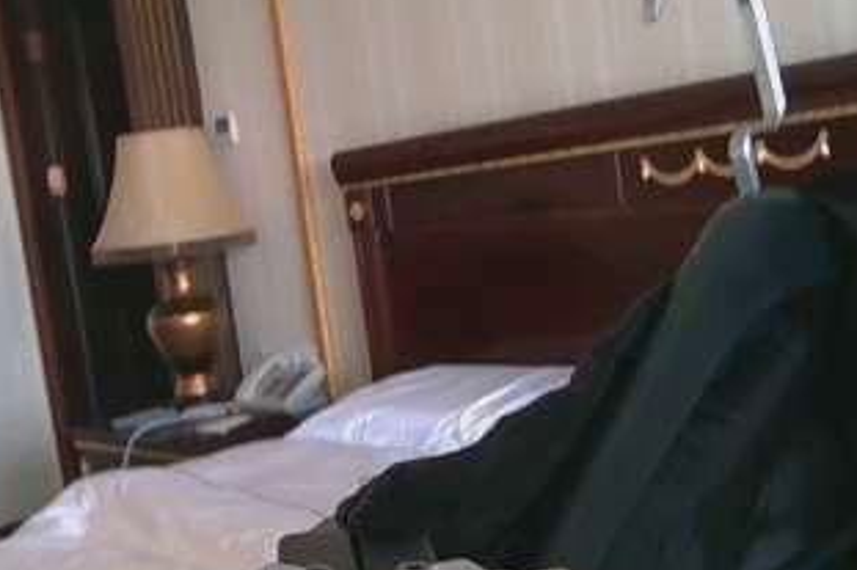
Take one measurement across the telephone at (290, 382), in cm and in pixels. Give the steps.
Actual span ≈ 20.6 cm
Edge pixels: (243, 382), (326, 382)
Span in pixels = 326 − 243 = 83 px
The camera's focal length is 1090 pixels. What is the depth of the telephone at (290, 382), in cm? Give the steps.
Distance from the camera = focal length × actual span ÷ span in pixels = 1090 × 20.6 ÷ 83 = 270.5 cm
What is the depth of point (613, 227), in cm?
212.1
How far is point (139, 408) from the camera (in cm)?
412.2
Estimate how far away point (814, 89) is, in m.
1.786
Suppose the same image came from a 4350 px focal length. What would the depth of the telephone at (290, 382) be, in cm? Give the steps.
Distance from the camera = focal length × actual span ÷ span in pixels = 4350 × 20.6 ÷ 83 = 1079.6 cm
